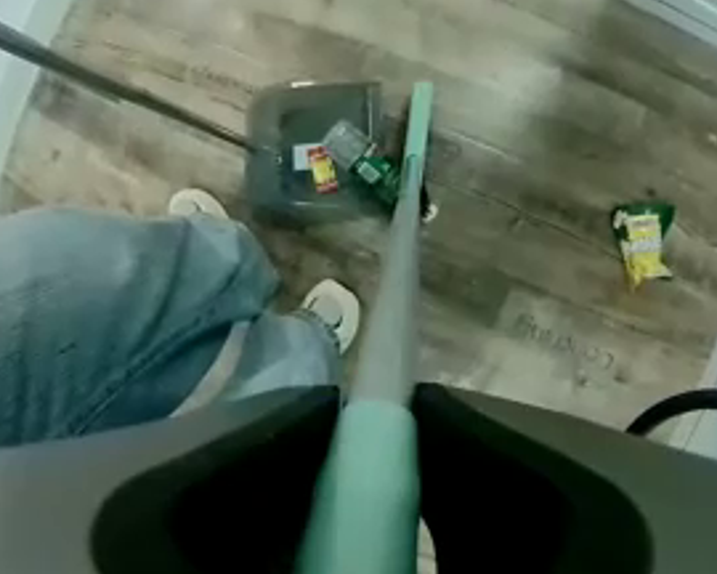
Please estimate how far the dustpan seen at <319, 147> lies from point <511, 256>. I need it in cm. 42.2 cm
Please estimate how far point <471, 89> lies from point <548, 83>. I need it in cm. 15.6 cm
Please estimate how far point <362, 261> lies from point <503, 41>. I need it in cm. 52.1 cm
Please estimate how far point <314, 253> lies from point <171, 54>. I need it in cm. 57.1 cm
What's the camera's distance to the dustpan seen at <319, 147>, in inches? 29.3 in
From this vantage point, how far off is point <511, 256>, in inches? 28.5 in
